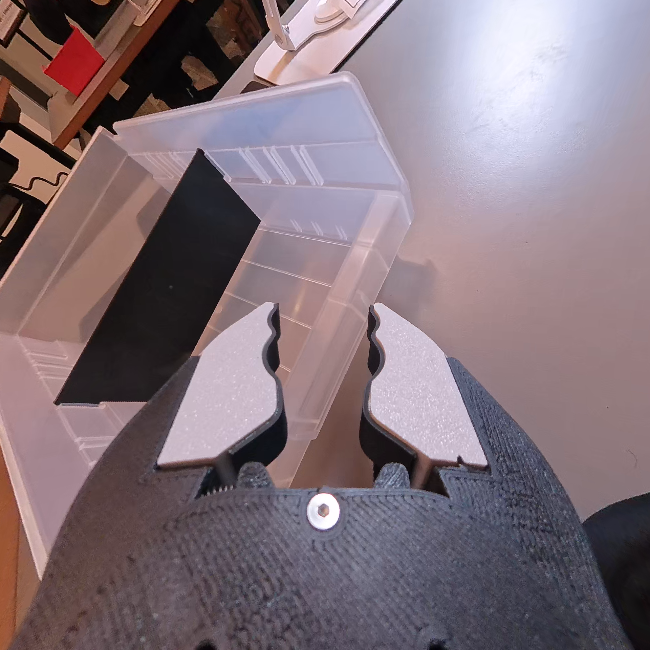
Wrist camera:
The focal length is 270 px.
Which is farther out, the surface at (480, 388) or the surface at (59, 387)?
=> The more distant is the surface at (59, 387).
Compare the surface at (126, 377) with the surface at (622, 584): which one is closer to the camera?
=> The surface at (622, 584) sits closer.
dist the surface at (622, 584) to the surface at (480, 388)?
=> Looks like 3.4 inches.
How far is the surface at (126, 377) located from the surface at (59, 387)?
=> Estimated: 1.8 inches.
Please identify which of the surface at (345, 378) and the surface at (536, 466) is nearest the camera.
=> I'd say the surface at (536, 466).
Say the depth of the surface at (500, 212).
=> I'd say 6.5 inches.
